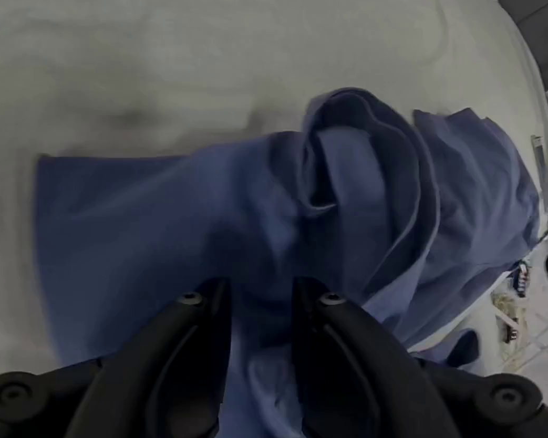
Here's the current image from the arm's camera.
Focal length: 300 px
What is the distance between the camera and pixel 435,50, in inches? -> 11.5 inches
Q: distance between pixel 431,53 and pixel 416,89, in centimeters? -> 8.8 centimeters
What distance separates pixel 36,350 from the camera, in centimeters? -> 10.1 centimeters
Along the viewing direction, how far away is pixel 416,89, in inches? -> 10.0 inches
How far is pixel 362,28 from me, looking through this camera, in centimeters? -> 22.6 centimeters
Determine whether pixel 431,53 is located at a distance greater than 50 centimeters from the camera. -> No
